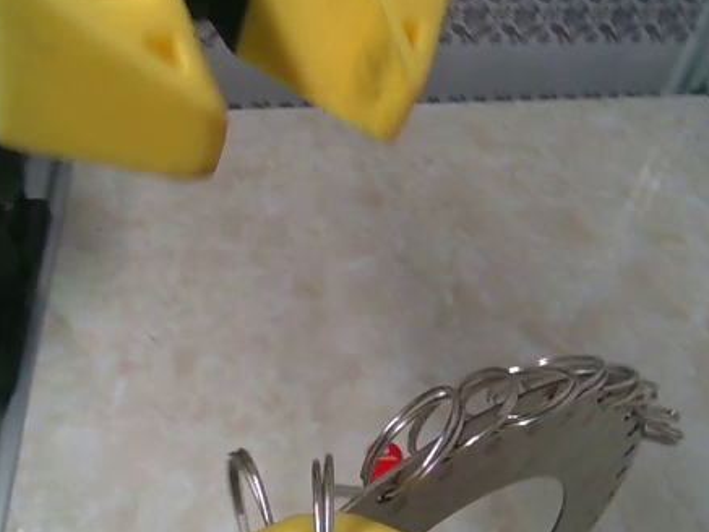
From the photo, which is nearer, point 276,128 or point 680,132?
point 276,128

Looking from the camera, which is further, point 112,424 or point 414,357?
point 414,357

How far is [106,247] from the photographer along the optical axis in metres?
0.496

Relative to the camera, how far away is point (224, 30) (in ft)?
0.539

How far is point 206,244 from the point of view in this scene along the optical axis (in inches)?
20.07

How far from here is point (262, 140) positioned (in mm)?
627

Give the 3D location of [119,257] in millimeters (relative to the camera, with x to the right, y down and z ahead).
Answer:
(-183, -7, 489)

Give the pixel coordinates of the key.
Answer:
(385, 458)

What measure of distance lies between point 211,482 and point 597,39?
2.228 ft

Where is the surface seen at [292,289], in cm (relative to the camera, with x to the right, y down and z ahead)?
(-4.7, 1.8, 48.1)

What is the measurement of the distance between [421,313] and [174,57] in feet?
1.293

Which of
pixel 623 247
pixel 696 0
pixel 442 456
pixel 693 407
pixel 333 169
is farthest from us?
pixel 696 0

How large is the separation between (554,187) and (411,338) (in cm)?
24.5

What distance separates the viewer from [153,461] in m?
0.365

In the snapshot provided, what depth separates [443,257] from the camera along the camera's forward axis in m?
0.523

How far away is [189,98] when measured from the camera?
91 mm

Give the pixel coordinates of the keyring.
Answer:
[596, 461]

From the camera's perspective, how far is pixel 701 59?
80.6cm

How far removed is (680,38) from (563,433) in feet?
2.675
